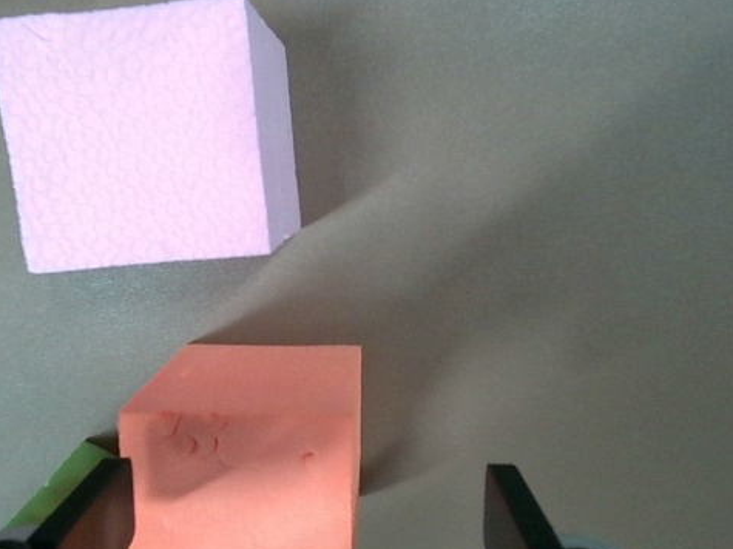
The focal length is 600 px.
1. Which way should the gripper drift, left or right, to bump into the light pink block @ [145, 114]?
Left.
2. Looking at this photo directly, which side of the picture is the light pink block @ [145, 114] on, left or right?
Left.
